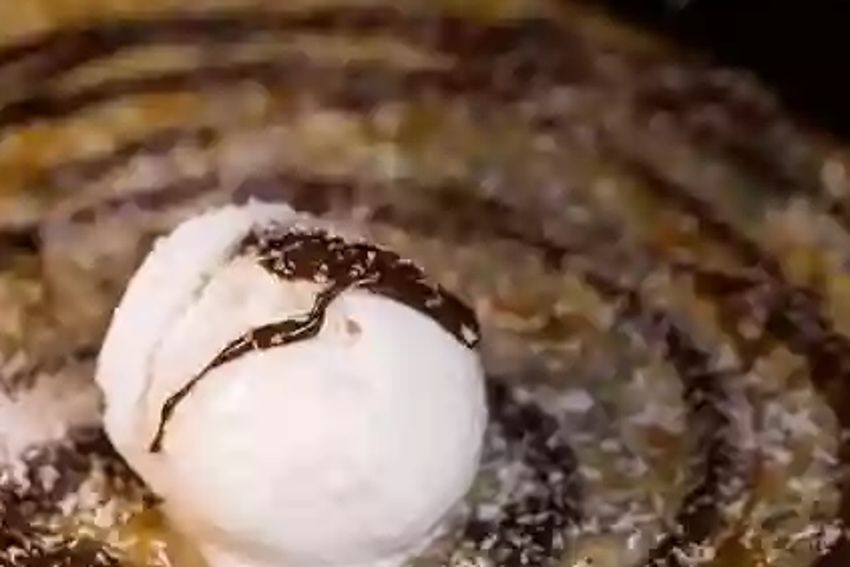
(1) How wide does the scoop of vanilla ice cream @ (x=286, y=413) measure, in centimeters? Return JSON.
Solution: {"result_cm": 5.3}
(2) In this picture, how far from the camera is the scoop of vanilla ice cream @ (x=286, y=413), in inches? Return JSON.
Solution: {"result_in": 17.9}
